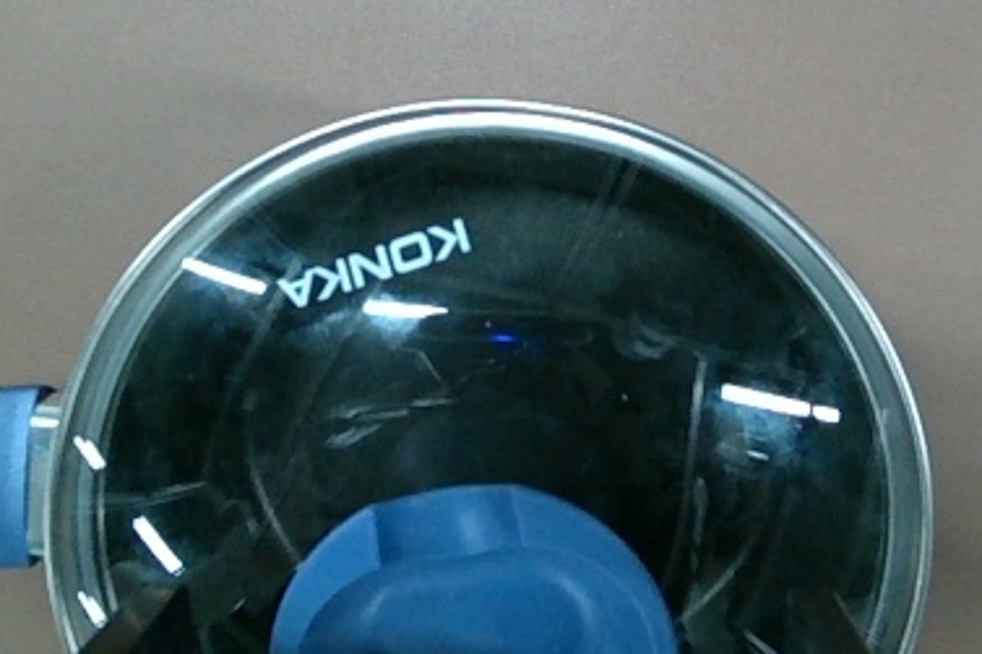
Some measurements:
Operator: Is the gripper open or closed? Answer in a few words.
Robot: It looks open.
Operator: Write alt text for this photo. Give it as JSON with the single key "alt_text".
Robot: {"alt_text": "A pot with a clear glass lid and blue fittings, seen from above on a plain brownish surface."}
Operator: How far does the camera sit from the blue knob at [477, 639]?
Robot: Approx. 14.1cm.
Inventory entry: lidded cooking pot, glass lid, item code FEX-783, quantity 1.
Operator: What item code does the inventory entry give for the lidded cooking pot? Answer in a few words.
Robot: FEX-783
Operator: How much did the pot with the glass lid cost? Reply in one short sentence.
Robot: The photo doesn't show what the pot cost, so I can't tell.
